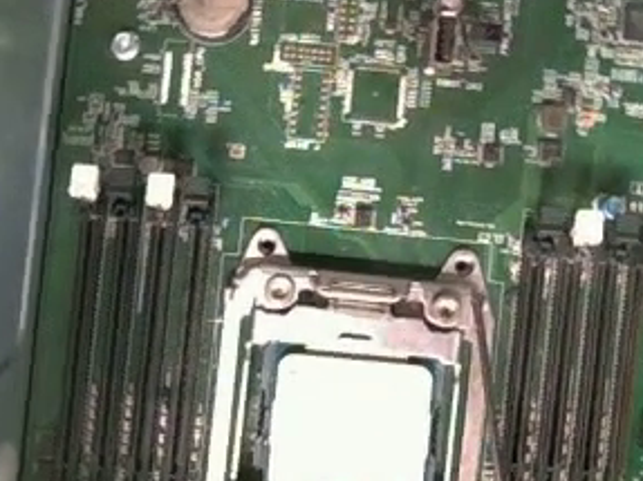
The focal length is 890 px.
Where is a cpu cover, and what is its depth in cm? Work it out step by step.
Pixel: (252, 321)
Endpoints: (212, 406), (491, 435)
Apparent span = sqrt((491 - 212)^2 + (435 - 406)^2) = 281 px
Real span: about 7.9 cm
Distance from the camera = focal length * real span / apparent span = 890 * 7.9 / 281 = 25.0 cm
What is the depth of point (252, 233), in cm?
25.3
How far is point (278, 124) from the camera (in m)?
0.253
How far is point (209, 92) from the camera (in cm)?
25.3
